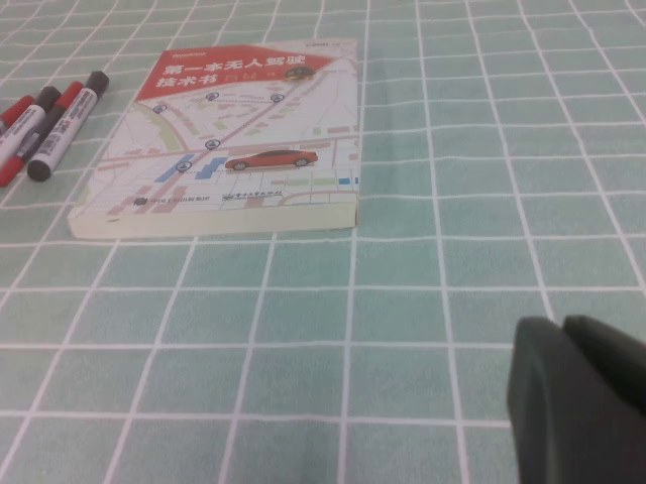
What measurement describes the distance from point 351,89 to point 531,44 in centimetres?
17.8

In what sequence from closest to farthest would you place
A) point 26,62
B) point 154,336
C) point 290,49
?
point 154,336 < point 290,49 < point 26,62

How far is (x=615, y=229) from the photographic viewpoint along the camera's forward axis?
0.335m

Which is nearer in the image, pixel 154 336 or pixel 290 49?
pixel 154 336

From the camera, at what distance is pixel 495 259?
0.326 m

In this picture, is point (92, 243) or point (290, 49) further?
point (290, 49)

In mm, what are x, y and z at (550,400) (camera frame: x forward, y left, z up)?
(84, -32, -21)

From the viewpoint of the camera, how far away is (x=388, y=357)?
0.284 metres

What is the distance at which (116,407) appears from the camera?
279mm

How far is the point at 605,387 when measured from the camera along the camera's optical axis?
85mm

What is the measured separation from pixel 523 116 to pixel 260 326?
9.95 inches

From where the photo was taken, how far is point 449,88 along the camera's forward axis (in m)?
0.476

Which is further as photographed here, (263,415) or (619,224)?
(619,224)

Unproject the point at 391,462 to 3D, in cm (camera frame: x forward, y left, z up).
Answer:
(24.4, -3.0, -8.5)

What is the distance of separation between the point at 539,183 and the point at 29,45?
53.8cm

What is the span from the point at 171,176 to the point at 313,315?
5.75 inches

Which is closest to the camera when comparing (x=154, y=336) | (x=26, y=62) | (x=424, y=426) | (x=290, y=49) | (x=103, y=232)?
(x=424, y=426)

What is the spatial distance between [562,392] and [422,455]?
0.174 m

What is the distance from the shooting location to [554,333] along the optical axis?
0.104 m

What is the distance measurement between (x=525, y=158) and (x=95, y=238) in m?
0.275

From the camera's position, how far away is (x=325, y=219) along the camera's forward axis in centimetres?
35.5

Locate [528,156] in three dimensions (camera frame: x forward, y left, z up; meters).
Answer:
(0.395, -0.137, 0.060)

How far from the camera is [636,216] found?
13.43 inches
